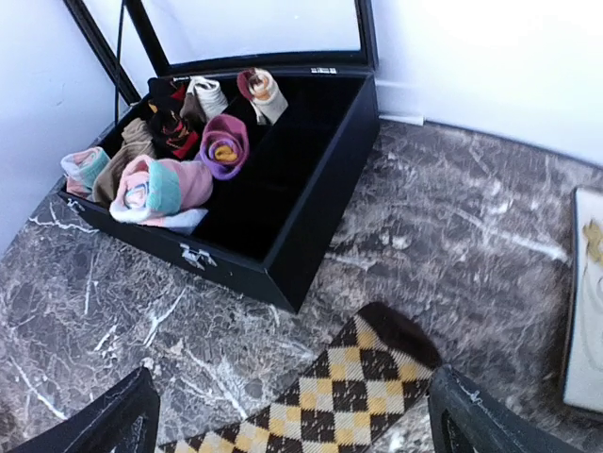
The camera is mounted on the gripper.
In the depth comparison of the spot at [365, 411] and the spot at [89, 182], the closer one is the spot at [365, 411].
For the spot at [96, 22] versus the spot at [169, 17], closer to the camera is the spot at [169, 17].
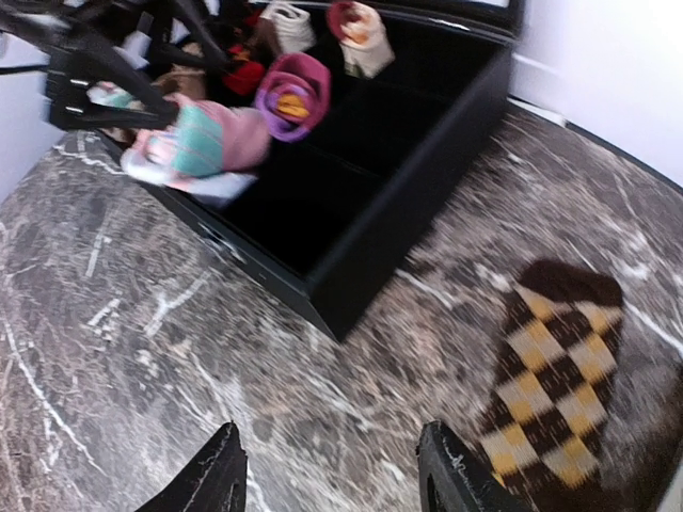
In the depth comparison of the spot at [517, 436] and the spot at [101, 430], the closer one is the spot at [517, 436].
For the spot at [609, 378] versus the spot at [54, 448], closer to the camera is the spot at [609, 378].
